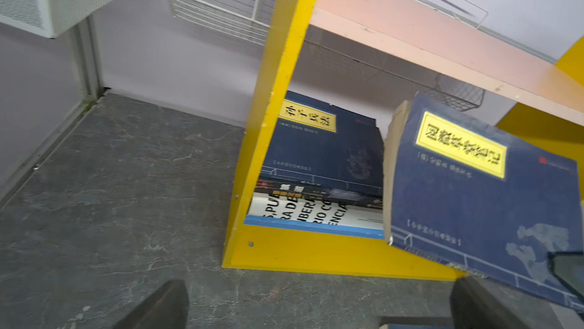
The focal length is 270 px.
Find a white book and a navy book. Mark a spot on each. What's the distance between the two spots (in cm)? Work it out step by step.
White book: pixel (270, 206), depth ≈ 35.3 cm
Navy book: pixel (323, 159), depth ≈ 35.8 cm
Offset across the image ≈ 9.0 cm
Depth offset = 35.8 - 35.3 = 0.5 cm
Straight-line distance = sqrt(offset across the image^2 + depth offset^2) = sqrt(9.0^2 + 0.5^2) = 9.0 cm
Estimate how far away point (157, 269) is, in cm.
41.0
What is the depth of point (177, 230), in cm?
46.0
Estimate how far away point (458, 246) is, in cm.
22.2
